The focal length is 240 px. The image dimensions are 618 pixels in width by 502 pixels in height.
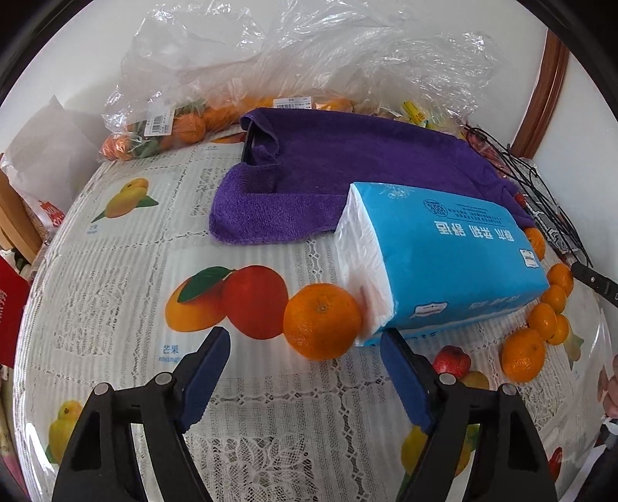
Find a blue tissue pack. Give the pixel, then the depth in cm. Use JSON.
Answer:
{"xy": [444, 263], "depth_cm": 10.0}

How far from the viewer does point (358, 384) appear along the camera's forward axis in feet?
0.398

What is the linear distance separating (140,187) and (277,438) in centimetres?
26.5

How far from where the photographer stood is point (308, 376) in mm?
122

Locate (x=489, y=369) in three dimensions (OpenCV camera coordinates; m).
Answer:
(0.136, 0.075, 0.125)

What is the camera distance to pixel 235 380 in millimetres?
117

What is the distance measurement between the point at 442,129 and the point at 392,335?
342 millimetres

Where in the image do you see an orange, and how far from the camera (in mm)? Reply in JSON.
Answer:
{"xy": [321, 321], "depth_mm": 112}

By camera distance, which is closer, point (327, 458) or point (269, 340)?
point (327, 458)

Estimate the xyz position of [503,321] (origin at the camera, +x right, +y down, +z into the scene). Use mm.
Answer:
(172, 46, 149)

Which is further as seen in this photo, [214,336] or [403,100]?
[403,100]

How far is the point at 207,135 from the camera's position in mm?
280

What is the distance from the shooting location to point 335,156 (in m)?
0.251

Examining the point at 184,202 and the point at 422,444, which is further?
the point at 184,202

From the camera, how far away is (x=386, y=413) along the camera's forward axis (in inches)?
4.38

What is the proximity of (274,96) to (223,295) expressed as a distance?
11.27 inches

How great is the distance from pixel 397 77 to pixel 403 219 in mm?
278

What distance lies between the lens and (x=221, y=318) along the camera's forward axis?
13.7 centimetres

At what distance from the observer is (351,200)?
134 mm
